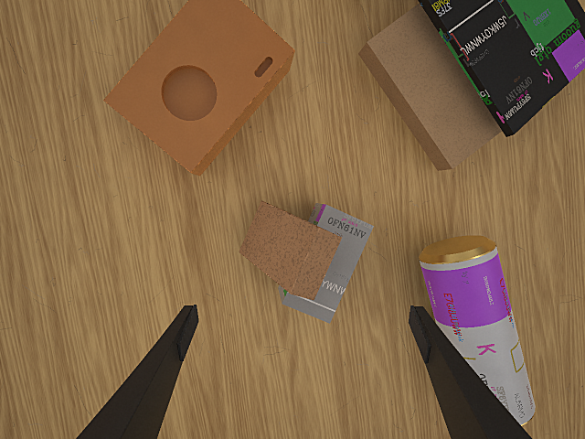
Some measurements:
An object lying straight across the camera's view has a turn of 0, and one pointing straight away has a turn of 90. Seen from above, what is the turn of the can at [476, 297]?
73 deg

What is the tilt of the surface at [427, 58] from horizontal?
0 deg

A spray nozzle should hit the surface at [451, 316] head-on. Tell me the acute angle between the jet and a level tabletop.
32 deg

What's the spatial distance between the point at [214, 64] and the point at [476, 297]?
9.0 in

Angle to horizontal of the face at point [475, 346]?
32 deg

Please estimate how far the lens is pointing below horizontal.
83 deg

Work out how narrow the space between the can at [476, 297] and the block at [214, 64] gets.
6.4 in

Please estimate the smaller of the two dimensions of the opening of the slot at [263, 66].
0.2 in

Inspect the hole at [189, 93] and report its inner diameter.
1.3 in

